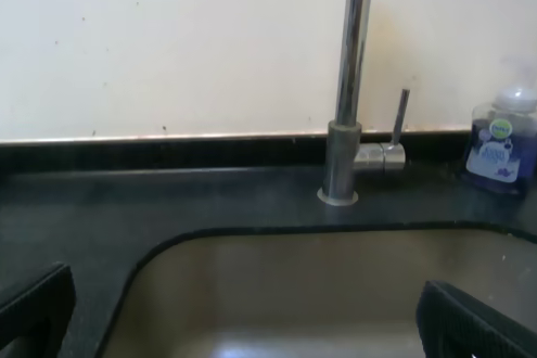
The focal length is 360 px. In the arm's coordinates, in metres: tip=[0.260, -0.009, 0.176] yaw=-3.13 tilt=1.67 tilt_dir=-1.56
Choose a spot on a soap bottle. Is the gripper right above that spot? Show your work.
Soap bottle: at (511, 126)
Where the gripper would land: below the image
Error right in the image: about 0.244 m
Error up in the image: about 0.279 m
Image right, in the arm's axes = (cos(yaw), sin(yaw)) = (cos(-3.13), sin(-3.13)) = (-1.000, -0.012)
Image up, in the arm's axes = (-sin(yaw), cos(yaw)) = (0.012, -1.000)
Move = error right * image right + error up * image up = 0.244 * (-1.000, -0.012) + 0.279 * (0.012, -1.000) = (-0.241, -0.282) m
New position = tip + move = (0.260, -0.009) + (-0.241, -0.282) = (0.019, -0.291) m
Length of the move = sqrt((-0.241)^2 + (-0.282)^2) = 0.371 m
Lined up (within 0.02 m)? 0.371 >= 0.02, so no
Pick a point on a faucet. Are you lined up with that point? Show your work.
Faucet: at (354, 156)
Where the gripper would land: below the image
Error right in the image: about 0.083 m
Error up in the image: about 0.253 m
Image right, in the arm's axes = (cos(yaw), sin(yaw)) = (cos(-3.13), sin(-3.13)) = (-1.000, -0.012)
Image up, in the arm's axes = (-sin(yaw), cos(yaw)) = (0.012, -1.000)
Move = error right * image right + error up * image up = 0.083 * (-1.000, -0.012) + 0.253 * (0.012, -1.000) = (-0.080, -0.254) m
New position = tip + move = (0.260, -0.009) + (-0.080, -0.254) = (0.180, -0.263) m
Length of the move = sqrt((-0.080)^2 + (-0.254)^2) = 0.266 m
Lined up (within 0.02 m)? 0.266 >= 0.02, so no
